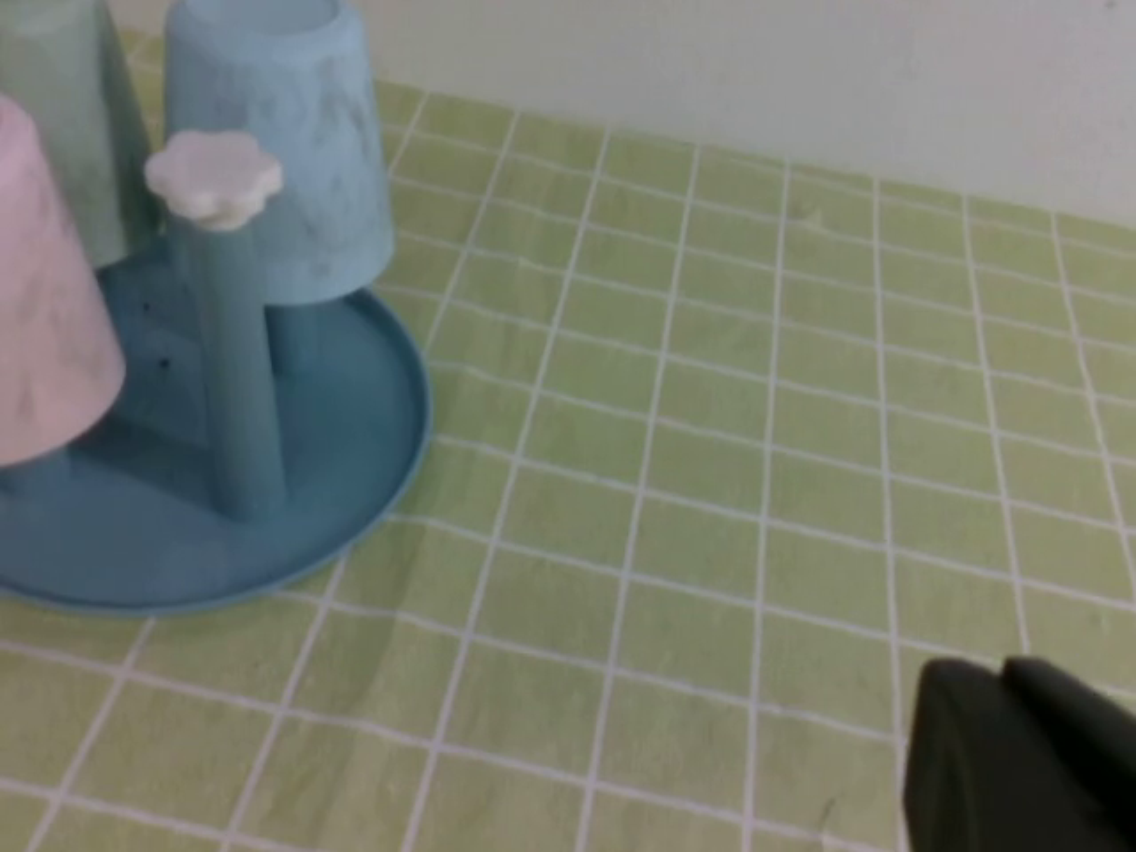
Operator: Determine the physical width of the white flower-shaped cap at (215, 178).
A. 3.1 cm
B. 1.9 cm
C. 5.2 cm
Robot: A
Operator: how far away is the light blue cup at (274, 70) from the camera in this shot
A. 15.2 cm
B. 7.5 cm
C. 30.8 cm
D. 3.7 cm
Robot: C
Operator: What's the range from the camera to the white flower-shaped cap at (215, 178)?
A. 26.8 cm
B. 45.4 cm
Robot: A
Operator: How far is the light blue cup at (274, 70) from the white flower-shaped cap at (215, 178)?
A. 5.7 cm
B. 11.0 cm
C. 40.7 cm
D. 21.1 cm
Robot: A
